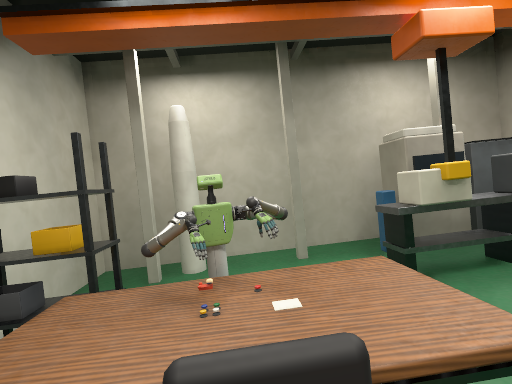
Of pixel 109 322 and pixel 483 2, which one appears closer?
pixel 109 322

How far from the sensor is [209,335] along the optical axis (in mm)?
1162

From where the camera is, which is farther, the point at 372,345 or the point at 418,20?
the point at 418,20

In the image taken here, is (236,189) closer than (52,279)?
No

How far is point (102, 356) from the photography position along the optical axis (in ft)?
3.570

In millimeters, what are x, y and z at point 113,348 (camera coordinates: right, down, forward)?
(-564, 619, 1138)

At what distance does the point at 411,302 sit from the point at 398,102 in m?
6.175

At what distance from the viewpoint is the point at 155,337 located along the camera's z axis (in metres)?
1.192

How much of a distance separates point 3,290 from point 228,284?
2001 mm

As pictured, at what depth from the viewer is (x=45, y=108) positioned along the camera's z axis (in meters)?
4.439

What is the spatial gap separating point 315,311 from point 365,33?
13.908ft

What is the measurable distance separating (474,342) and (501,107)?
7780 mm

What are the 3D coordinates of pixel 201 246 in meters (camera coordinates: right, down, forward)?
(-0.297, 0.297, 1.567)

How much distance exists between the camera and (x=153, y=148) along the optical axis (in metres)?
5.909

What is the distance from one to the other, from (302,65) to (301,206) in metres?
3.115

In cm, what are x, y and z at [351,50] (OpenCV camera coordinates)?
(207.5, -307.4, 625.1)

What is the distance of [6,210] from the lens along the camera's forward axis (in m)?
3.462

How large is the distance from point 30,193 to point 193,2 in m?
2.727

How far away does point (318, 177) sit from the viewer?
622.7 cm

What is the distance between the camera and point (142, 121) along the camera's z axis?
15.530ft

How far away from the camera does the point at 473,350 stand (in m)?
0.904

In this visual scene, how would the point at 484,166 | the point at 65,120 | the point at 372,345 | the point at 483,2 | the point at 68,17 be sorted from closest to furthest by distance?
the point at 372,345 → the point at 68,17 → the point at 483,2 → the point at 65,120 → the point at 484,166

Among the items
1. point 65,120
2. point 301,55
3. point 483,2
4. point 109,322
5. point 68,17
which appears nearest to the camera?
point 109,322
